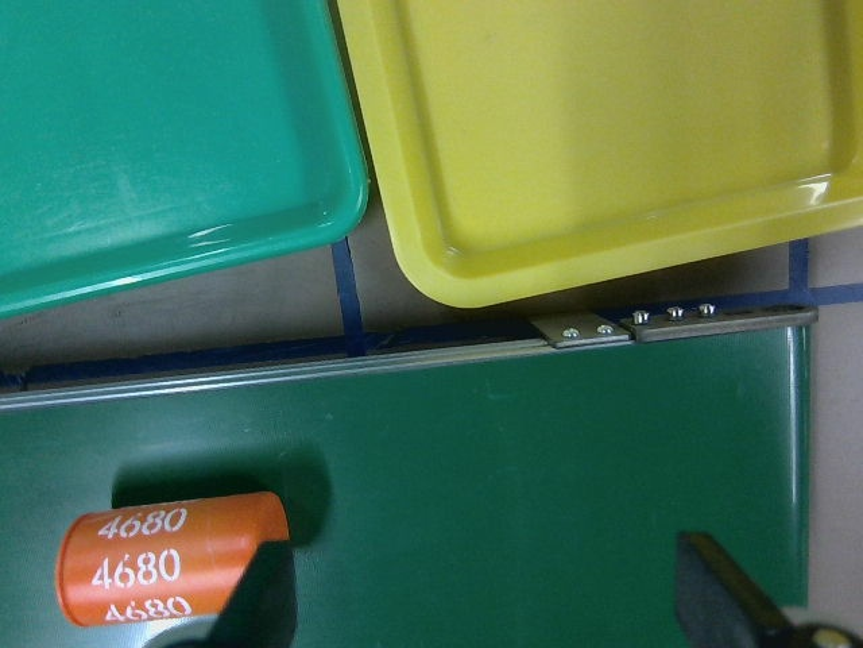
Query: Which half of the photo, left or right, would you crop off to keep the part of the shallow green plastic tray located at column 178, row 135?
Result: Right.
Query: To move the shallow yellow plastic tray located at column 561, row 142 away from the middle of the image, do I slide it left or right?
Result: Right.
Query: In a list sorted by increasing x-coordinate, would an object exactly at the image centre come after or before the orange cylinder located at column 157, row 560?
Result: After.
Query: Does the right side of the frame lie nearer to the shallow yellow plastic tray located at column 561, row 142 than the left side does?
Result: Yes.
